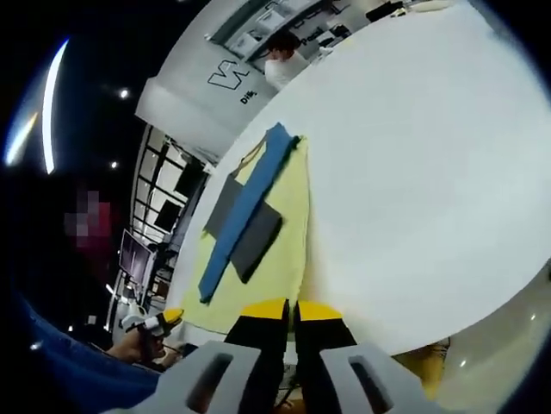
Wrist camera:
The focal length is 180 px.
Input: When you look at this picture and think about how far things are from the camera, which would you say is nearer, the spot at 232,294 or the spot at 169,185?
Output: spot at 232,294
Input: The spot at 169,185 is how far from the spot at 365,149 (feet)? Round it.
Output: 16
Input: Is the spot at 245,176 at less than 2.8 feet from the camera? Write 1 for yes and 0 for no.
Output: 1
